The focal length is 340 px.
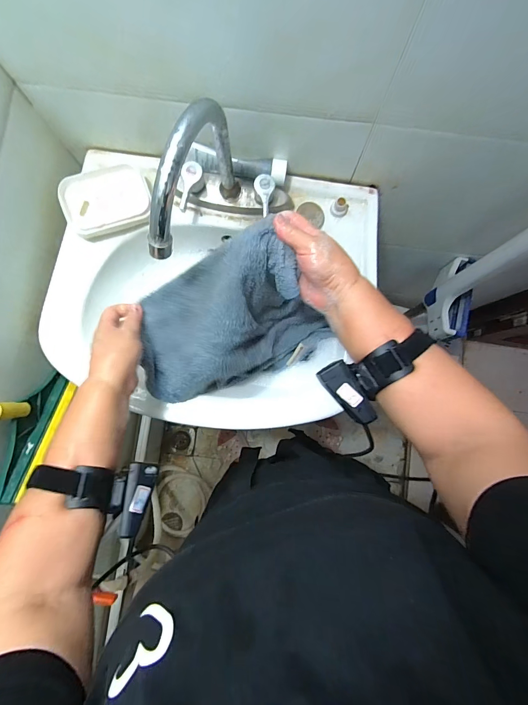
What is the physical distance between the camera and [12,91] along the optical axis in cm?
40.0

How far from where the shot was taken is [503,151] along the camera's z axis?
463 millimetres

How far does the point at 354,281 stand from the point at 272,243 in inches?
3.76

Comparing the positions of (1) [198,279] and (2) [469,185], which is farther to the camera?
(2) [469,185]

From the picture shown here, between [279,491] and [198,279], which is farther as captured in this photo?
[198,279]

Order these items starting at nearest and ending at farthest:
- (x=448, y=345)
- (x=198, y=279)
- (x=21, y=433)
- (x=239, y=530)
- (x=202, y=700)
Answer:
(x=202, y=700) < (x=239, y=530) < (x=198, y=279) < (x=21, y=433) < (x=448, y=345)

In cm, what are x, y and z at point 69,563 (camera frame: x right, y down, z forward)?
(-15.8, 17.1, 27.4)

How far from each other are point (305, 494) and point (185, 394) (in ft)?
0.766

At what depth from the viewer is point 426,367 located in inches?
12.23

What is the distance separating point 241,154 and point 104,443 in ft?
1.358

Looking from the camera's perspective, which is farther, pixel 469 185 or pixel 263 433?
pixel 263 433

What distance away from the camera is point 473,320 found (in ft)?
3.570

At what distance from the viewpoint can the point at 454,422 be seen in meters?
0.292

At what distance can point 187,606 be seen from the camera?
19.8 cm

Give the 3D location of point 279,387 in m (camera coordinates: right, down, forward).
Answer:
(0.024, 0.055, 0.528)

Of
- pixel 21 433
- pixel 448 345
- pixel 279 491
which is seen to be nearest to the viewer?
pixel 279 491

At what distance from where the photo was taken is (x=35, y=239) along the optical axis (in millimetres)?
464

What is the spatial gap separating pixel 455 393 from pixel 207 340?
0.265 meters

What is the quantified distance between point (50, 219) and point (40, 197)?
0.031 meters

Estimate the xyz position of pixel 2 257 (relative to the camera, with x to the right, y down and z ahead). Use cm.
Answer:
(-32.6, -11.8, 42.0)

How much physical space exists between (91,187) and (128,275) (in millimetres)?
132

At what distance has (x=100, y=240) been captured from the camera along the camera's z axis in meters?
0.505

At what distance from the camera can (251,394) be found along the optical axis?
53.0 cm
